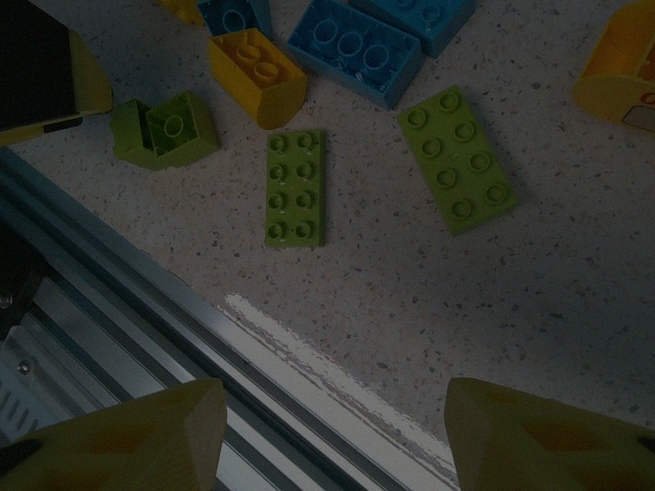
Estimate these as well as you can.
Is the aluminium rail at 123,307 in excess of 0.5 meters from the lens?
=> No
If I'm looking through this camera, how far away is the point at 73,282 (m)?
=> 0.279 meters
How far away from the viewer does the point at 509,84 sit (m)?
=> 0.197 meters
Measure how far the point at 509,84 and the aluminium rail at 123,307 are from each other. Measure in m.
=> 0.263 meters
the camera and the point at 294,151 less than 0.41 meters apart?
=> Yes
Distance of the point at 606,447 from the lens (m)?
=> 0.061 meters
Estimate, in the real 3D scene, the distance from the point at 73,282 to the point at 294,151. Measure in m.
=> 0.188 meters
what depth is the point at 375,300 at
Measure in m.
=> 0.210 meters
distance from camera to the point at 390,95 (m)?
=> 0.198 meters
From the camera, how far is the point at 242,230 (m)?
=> 0.236 meters
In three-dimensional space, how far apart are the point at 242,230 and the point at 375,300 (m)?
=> 0.088 meters
